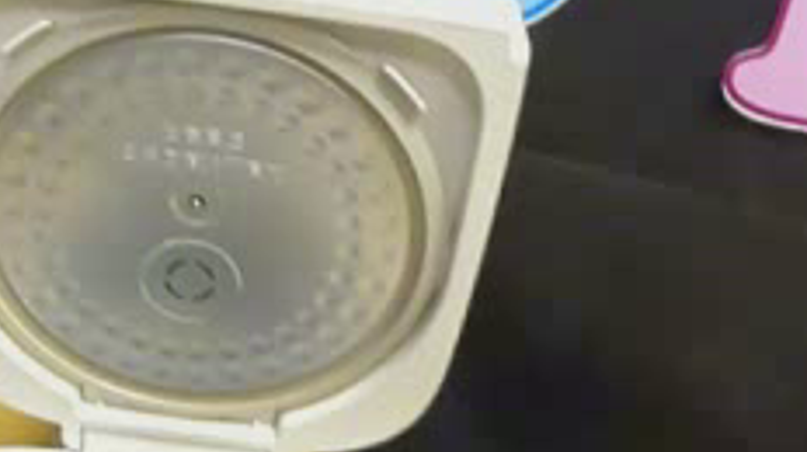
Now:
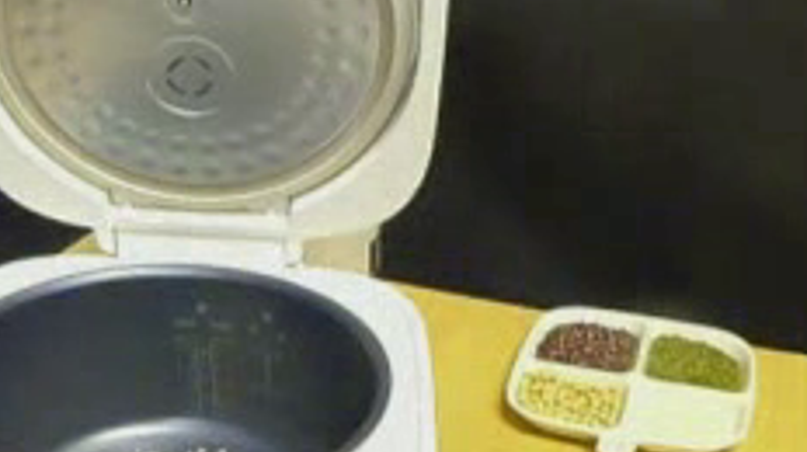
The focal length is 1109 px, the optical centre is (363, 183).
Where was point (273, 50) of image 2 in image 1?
[285, 262]
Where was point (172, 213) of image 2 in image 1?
[148, 416]
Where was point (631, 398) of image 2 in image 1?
out of view
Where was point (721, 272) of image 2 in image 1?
out of view
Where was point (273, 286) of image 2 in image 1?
out of view
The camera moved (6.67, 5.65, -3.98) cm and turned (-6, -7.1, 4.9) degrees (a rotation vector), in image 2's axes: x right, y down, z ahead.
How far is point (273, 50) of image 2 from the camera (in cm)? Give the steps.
In image 1: (285, 262)
Lens distortion: too large to triangulate
Depth ~ 49.6 cm
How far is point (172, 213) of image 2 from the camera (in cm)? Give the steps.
In image 1: (148, 416)
Lens distortion: too large to triangulate
Depth ~ 53.9 cm
